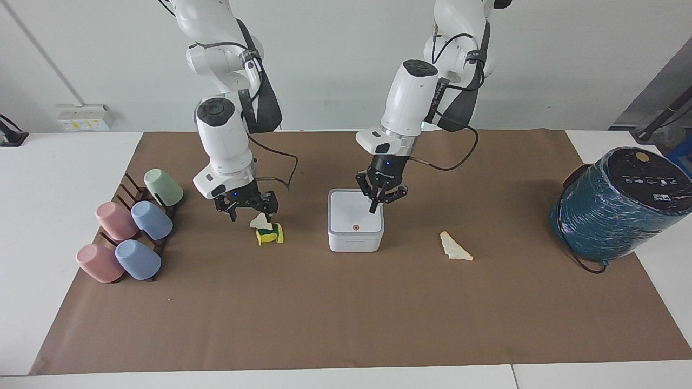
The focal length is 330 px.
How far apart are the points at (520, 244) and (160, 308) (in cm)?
101.1
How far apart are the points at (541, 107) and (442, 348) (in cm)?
179.1
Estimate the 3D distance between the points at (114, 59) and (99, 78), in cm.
18.3
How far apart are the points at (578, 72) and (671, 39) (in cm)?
41.7
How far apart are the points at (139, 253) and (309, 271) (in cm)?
42.8
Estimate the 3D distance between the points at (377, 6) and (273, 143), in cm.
82.7
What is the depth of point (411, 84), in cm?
61.3
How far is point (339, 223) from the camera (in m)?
0.869
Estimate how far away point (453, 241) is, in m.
0.970
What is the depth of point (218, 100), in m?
0.629
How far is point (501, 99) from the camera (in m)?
1.948
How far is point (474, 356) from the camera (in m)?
0.797
